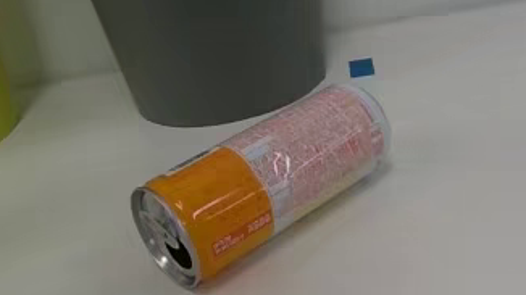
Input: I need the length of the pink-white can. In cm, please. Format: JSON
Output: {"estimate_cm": 13.6}
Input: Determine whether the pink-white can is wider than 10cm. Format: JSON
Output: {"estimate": false}
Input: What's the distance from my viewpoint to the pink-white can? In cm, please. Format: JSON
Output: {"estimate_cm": 29.0}
